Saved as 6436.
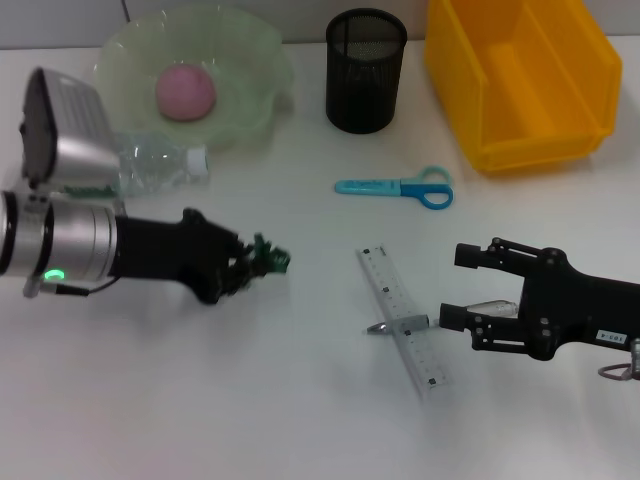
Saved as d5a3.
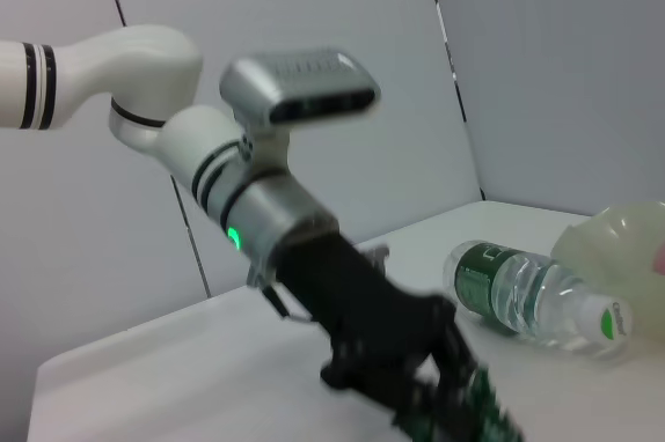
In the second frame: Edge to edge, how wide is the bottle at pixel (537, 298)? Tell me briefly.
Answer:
About 6.2 cm.
